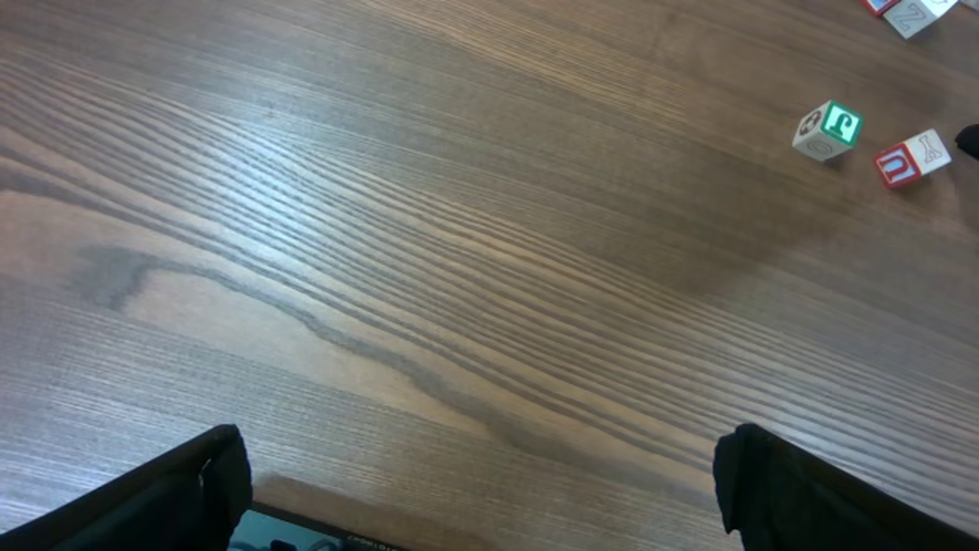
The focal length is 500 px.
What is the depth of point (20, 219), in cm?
33.0
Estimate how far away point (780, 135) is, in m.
0.403
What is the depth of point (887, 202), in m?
0.404
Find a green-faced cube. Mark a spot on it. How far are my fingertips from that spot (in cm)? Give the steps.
Where the fingertips would meet: pixel (487, 452), depth ≈ 9.5 cm
Green-faced cube: pixel (828, 130), depth ≈ 37.4 cm
Forward = object depth − fingertip depth = 37.4 − 9.5 = 27.9 cm
Right of the fingertips ≈ 25.6 cm
Down from the fingertips ≈ -14.4 cm
Straight-line distance = √(forward² + right² + down²) = √(27.9² + 25.6² + (-14.4)²) = 40.5 cm
